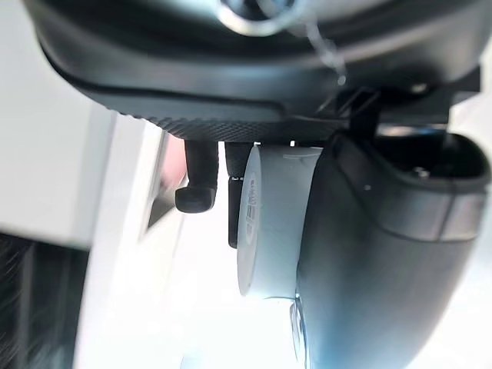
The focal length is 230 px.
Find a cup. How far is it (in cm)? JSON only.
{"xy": [270, 223], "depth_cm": 7.6}
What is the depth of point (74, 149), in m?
0.35
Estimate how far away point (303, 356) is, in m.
0.07
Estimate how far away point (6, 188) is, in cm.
34.9
